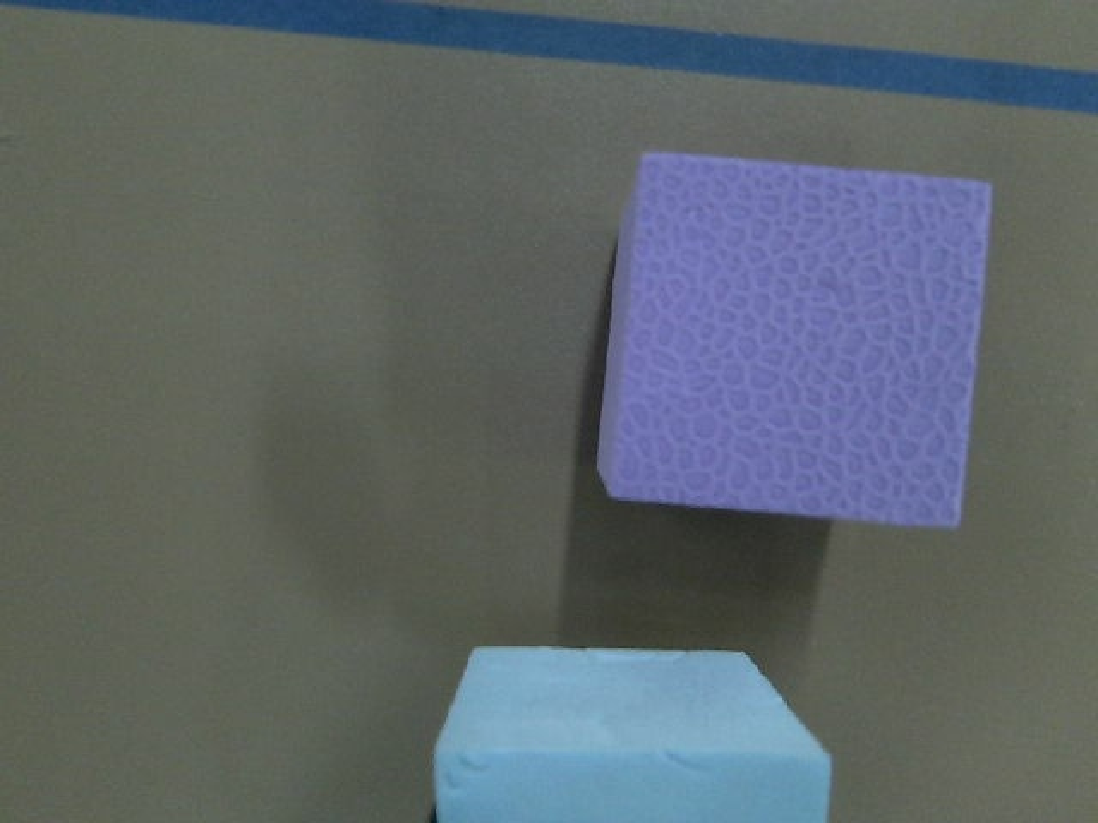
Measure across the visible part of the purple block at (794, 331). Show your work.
Real span: about 5.9 cm
Edges: (778, 512), (809, 166)
Span in pixels = sqrt((809 - 778)^2 + (512 - 166)^2) = 347 px
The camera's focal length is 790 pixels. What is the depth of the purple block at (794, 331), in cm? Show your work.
Distance = focal length * real span / span in pixels = 790 * 5.9 / 347 = 13.4 cm
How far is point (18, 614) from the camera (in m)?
0.201
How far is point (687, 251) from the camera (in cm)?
13.5
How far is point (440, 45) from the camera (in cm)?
19.5
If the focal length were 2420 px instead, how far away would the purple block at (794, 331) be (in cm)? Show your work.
Distance = focal length * real span / span in pixels = 2420 * 5.9 / 347 = 41.1 cm
